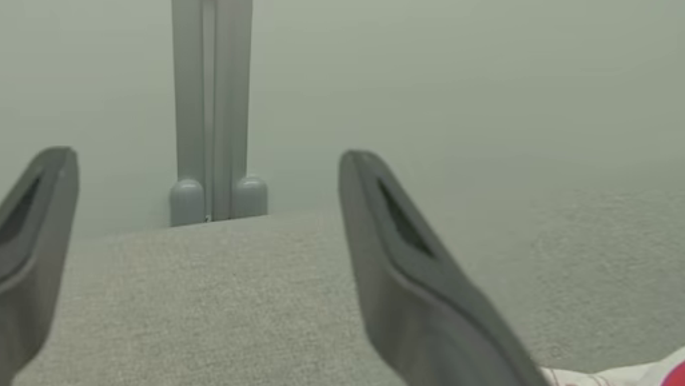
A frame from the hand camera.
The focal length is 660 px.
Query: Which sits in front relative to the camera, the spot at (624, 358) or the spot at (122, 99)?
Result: Pretty sure it's the spot at (624, 358).
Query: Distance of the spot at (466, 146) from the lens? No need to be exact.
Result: It's 82 cm away.
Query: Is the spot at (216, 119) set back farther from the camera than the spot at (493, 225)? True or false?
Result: true
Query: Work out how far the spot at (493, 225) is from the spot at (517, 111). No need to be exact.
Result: Estimated: 43 cm.
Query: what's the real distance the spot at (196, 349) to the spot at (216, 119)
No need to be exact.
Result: About 42 cm.
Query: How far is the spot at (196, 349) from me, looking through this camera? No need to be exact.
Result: Close to 29 cm.
